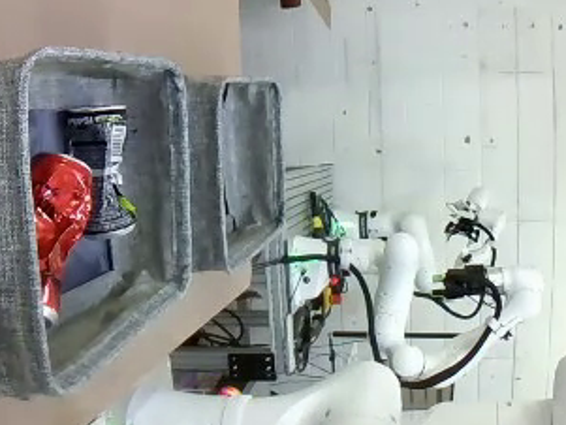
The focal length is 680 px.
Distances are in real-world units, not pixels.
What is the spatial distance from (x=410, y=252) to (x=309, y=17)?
1.789 m

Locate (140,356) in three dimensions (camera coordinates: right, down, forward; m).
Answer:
(-0.154, 0.152, 0.707)

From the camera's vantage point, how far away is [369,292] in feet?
6.667

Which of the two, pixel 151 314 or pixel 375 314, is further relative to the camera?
pixel 375 314

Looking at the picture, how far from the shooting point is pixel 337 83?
10.906 feet

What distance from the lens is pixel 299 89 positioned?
3364mm

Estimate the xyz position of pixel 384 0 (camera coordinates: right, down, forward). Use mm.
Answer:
(492, -1050, 3236)

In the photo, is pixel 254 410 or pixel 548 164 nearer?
pixel 254 410

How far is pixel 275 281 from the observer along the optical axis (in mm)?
1848

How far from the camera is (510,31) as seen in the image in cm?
311.3

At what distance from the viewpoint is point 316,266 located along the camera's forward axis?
1.942m

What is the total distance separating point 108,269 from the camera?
63.0 cm

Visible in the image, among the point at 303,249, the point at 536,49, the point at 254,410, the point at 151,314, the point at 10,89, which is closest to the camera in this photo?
the point at 10,89

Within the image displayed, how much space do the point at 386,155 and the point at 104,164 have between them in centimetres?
283.1

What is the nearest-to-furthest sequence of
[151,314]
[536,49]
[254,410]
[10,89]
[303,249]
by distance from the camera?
1. [10,89]
2. [151,314]
3. [254,410]
4. [303,249]
5. [536,49]

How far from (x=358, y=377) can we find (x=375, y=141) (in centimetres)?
245.6

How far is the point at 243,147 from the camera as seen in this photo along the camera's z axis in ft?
3.268

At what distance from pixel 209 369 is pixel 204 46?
4.395ft

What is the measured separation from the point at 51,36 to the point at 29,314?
27.7 centimetres

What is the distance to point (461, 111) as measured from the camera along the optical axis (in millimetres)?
3208

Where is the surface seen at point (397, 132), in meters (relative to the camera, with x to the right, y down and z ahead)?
(0.555, -0.395, 3.284)

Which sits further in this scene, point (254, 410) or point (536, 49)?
point (536, 49)

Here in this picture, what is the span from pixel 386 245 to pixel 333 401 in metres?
1.070
